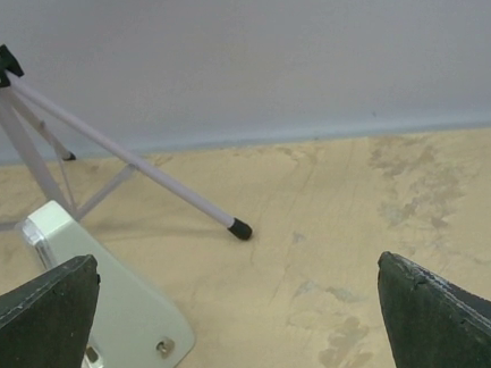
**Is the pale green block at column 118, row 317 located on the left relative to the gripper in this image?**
yes

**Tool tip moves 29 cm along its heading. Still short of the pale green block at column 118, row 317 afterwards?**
no

